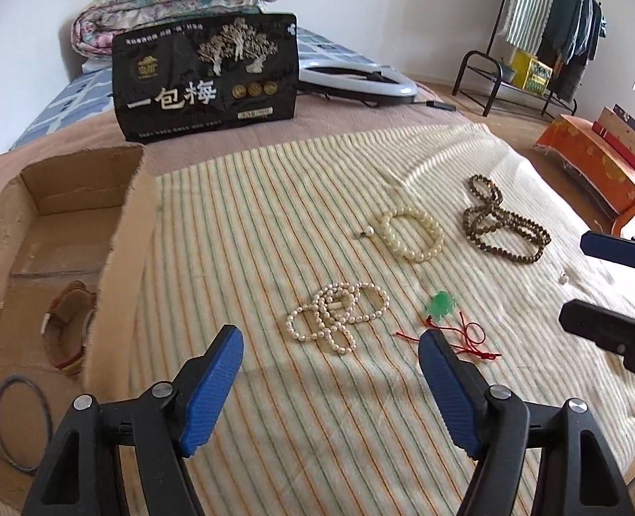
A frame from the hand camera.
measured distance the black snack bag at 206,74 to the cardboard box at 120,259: 0.266 metres
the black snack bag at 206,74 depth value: 0.289 metres
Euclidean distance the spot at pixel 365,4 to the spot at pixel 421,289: 1.782 metres
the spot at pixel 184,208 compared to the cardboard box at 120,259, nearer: the cardboard box at 120,259
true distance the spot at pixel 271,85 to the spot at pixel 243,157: 0.115 metres
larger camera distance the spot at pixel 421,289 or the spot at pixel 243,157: the spot at pixel 243,157
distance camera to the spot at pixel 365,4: 1.206 metres
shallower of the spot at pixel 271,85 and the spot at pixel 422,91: the spot at pixel 271,85
